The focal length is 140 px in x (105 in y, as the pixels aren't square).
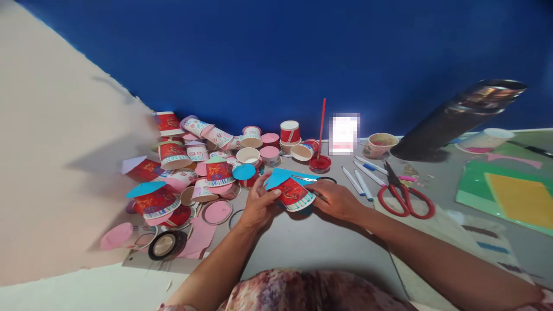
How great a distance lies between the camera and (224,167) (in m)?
0.366

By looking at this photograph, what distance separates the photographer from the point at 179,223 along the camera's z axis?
1.119ft

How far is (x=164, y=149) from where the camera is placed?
0.364 meters

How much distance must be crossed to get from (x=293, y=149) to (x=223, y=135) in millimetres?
223

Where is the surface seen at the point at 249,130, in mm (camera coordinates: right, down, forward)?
(-71, -111, 439)

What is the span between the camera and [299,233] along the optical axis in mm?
318

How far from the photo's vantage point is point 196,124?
0.405m

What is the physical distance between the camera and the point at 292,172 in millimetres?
422

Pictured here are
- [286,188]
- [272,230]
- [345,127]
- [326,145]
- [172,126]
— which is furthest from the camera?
[345,127]

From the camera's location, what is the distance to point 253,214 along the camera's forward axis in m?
0.264

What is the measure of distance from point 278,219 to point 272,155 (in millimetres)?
227

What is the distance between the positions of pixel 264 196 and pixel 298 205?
0.072 metres

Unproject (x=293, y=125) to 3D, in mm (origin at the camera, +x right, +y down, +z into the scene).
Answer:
(63, -122, 400)

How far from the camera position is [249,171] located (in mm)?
365

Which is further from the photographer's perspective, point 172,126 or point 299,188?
point 172,126

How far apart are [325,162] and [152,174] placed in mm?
477

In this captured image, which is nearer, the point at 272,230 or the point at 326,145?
the point at 272,230

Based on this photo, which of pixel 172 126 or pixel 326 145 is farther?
pixel 326 145

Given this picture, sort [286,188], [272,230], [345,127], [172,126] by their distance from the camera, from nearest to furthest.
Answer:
1. [286,188]
2. [272,230]
3. [172,126]
4. [345,127]

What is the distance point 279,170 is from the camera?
44.7cm

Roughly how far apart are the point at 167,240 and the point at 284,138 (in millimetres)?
448

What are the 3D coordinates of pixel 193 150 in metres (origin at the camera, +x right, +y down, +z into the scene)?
(-0.235, -0.027, 0.417)

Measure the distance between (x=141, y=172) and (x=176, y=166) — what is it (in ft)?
0.254
